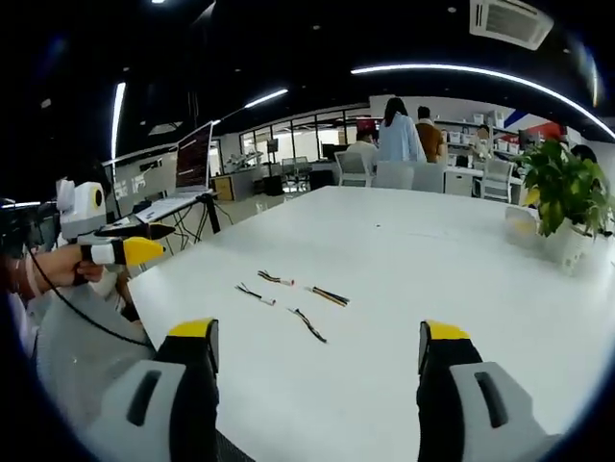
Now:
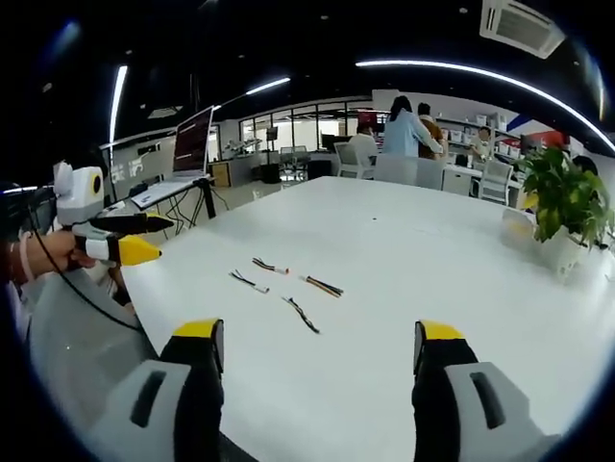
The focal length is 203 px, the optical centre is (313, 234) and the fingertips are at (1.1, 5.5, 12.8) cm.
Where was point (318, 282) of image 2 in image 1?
[324, 292]
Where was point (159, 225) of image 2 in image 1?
[162, 233]
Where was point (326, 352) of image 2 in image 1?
[331, 361]
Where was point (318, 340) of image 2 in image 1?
[324, 349]
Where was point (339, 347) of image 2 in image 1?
[346, 355]
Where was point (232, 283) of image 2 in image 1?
[238, 296]
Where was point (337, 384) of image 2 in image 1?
[344, 391]
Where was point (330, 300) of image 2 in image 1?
[336, 309]
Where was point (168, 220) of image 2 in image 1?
[171, 227]
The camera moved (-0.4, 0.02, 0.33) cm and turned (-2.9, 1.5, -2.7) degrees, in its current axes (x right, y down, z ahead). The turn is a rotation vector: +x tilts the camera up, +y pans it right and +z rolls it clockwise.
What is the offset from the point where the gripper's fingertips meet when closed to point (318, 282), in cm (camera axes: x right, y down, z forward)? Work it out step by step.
In image 1: (324, 292)
Lens distortion: small
With the camera's turn undone = (324, 292) rotated by (2.9, -1.5, 2.7) degrees = (316, 281)
Shift in x = 316 − 318 = -2 px, too small to triangulate
Depth ≈ 33.8 cm
Right of the camera = (x − centre x) × depth / focal length = (318 − 313) × 33.8 / 203 = 0.8 cm
Down from the camera = (y − centre y) × depth / focal length = (282 − 234) × 33.8 / 203 = 8.0 cm
From the fingertips = (right, down, depth) − fingertips = (0.8, 8.0, 33.8) − (1.1, 5.5, 12.8) = (-0.3, 2.5, 21.0) cm
Between the fingers? no
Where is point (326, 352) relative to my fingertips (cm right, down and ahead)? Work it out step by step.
In image 1: (331, 361)
Lens distortion: too large to triangulate
Depth ≈ 21.6 cm
Right of the camera ≈ 1.6 cm
Down from the camera ≈ 14.3 cm
From the fingertips = (right, down, depth) − fingertips = (1.6, 14.3, 21.6) − (1.1, 5.5, 12.8) = (0.5, 8.8, 8.8) cm
Between the fingers? no
